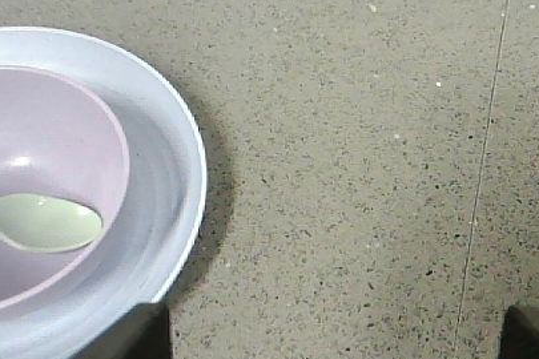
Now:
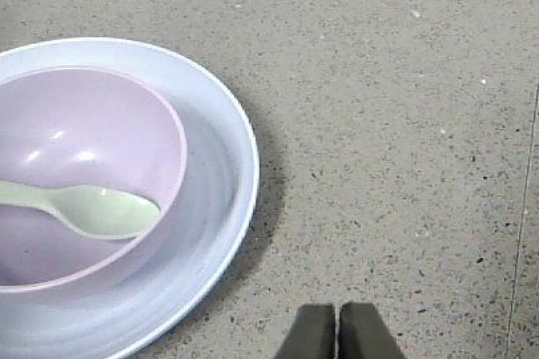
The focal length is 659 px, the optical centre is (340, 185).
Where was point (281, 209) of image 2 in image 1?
[230, 217]
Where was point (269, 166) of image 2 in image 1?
[218, 170]
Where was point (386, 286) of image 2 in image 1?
[335, 299]
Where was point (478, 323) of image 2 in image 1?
[425, 338]
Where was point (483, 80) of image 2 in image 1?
[438, 82]
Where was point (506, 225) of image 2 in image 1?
[456, 236]
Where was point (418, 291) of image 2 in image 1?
[367, 305]
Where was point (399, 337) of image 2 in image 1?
[347, 352]
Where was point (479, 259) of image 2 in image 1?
[428, 272]
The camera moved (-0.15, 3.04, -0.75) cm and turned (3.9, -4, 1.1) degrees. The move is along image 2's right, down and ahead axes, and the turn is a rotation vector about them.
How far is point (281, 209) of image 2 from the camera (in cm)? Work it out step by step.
In image 1: (230, 217)
Lens distortion: small
Without the rotation = (230, 217) rotated by (-3.9, 4, -1.1) degrees = (277, 263)
Shift in y = 263 - 209 = 54 px
Pixels from centre = 263 - 185 = 78 px
Depth = (focal length × move down - pixels from centre × move ahead) / shift = (659 × 3.04 - 78 × (-0.75)) / 54 = (2003.36 - (-58.5)) / 54 = 2061.86 / 54 = 38.2 cm
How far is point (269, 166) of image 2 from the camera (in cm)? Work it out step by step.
In image 1: (218, 170)
Lens distortion: small
Without the rotation = (218, 170) rotated by (-3.9, 4, -1.1) degrees = (265, 217)
Shift in y = 217 - 166 = 51 px
Pixels from centre = 217 - 185 = 32 px
Depth = (focal length × move down - pixels from centre × move ahead) / shift = (659 × 3.04 - 32 × (-0.75)) / 51 = (2003.36 - (-24)) / 51 = 2027.36 / 51 = 39.8 cm
